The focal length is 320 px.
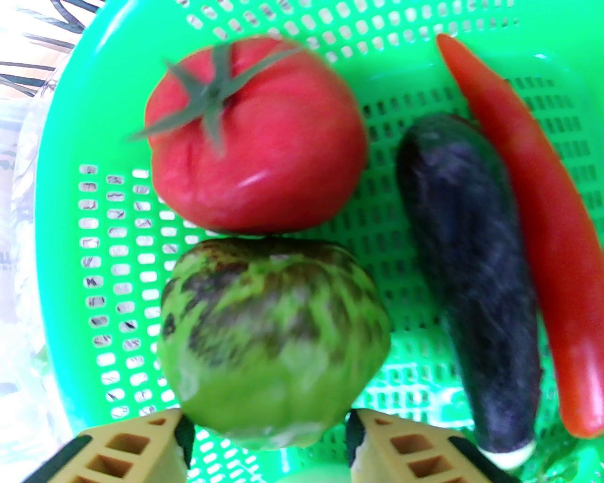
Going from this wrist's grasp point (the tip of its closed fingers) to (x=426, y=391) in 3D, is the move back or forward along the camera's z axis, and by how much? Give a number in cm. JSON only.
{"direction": "forward", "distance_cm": 2.6}

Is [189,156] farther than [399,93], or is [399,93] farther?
[399,93]

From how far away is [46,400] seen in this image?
36.5cm

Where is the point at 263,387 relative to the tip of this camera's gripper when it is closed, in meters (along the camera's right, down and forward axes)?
(-0.004, -0.015, -0.020)

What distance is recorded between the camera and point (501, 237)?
0.073 meters

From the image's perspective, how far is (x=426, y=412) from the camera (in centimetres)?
11.5

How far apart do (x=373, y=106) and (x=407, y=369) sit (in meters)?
0.118

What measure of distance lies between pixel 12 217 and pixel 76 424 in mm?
523

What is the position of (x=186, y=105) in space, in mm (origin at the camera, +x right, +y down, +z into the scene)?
(-28, -44, 92)

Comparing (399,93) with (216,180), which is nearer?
(216,180)

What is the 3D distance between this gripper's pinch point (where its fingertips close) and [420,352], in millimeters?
67

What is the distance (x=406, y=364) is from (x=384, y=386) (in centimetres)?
1.5

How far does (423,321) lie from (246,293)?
0.085 m

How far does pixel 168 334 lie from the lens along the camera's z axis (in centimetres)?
7.8

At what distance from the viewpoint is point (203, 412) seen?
74 mm

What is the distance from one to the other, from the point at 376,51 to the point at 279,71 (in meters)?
0.068

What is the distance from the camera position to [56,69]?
0.345 meters

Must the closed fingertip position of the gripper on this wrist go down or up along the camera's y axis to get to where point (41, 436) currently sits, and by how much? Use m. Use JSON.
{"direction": "down", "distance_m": 0.347}

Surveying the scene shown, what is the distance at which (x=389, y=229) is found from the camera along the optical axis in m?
0.127

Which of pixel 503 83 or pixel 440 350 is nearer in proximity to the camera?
pixel 503 83

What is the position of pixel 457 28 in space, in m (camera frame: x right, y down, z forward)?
(0.083, -0.097, 0.095)

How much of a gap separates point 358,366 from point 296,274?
0.029 meters

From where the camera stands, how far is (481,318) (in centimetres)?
7.6

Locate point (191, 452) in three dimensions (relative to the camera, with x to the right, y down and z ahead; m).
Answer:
(-0.019, 0.049, 0.061)

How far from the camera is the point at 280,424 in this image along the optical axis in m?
0.071
